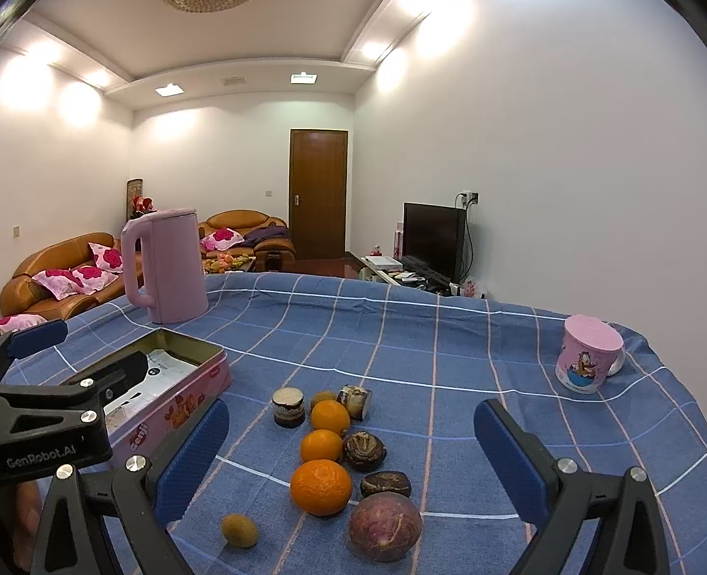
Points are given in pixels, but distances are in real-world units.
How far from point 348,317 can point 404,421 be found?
244 millimetres

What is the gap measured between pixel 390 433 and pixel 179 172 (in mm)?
4726

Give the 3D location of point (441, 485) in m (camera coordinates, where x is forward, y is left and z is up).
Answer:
(0.203, -0.076, -0.165)

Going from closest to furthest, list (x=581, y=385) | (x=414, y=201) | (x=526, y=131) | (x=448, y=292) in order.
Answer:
(x=581, y=385) < (x=526, y=131) < (x=448, y=292) < (x=414, y=201)

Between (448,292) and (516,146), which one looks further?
(448,292)

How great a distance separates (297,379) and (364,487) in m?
0.19

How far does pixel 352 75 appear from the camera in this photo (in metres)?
3.32

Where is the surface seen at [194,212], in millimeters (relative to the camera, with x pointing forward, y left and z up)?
(512, 310, 154)

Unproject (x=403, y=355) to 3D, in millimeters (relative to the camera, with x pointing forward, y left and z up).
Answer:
(425, -74, -99)

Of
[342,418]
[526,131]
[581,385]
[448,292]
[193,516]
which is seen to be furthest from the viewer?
[448,292]

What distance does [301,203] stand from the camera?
172.38 inches

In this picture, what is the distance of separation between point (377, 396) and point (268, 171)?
4.40m

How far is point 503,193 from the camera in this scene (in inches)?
54.93

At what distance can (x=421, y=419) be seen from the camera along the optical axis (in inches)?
11.41

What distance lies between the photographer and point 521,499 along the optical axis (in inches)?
2.29

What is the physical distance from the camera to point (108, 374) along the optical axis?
100 mm

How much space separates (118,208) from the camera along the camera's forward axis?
3.21 metres

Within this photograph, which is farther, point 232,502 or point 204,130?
point 204,130

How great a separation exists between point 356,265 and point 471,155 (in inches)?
115.62

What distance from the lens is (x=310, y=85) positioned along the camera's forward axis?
3.69 meters

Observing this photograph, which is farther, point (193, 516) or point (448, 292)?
point (448, 292)

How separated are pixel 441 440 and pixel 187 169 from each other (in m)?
4.73

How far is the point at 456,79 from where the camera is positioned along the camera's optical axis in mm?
1594
